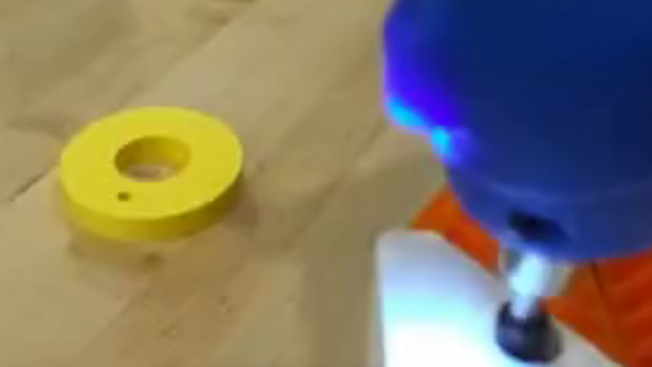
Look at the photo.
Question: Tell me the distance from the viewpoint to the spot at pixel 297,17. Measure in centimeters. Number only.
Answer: 57.3

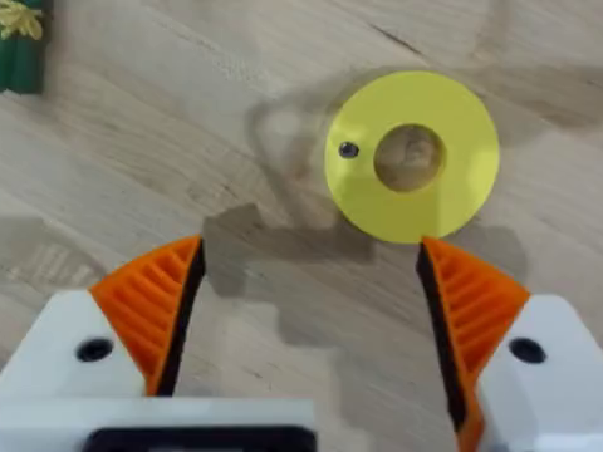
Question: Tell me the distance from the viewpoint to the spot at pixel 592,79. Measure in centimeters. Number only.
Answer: 23.6

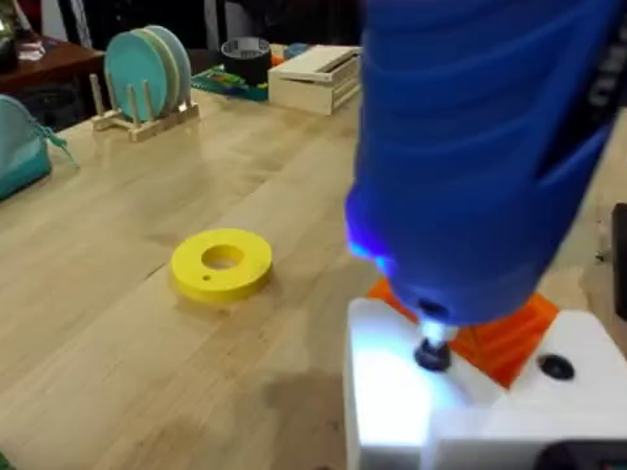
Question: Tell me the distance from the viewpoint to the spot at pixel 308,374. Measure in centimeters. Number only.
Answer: 34.5

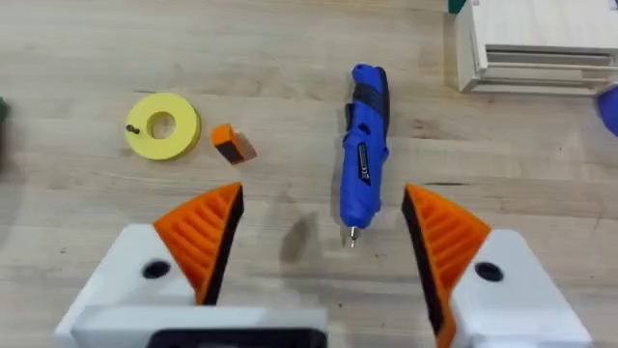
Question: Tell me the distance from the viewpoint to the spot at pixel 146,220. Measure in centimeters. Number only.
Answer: 43.3

